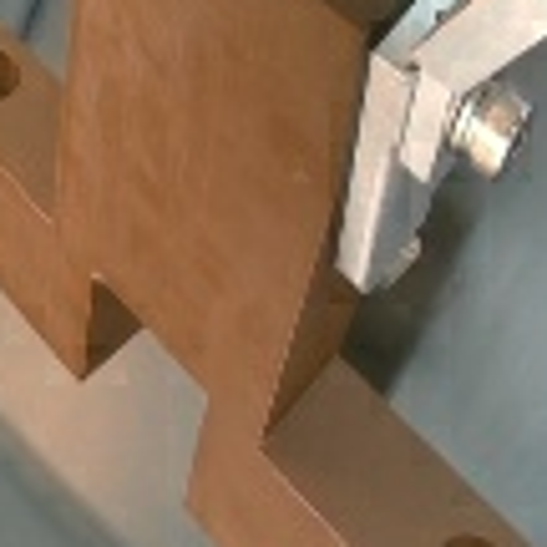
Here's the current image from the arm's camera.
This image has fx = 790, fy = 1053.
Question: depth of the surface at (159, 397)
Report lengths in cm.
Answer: 45.2 cm.

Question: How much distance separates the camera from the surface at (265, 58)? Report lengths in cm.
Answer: 14.0 cm.

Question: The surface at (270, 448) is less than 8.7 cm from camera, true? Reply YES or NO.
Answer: NO.

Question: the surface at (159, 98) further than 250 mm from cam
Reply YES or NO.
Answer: NO.

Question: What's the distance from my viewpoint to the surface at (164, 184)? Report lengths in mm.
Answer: 168 mm.

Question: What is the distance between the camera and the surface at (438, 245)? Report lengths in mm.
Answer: 408 mm.

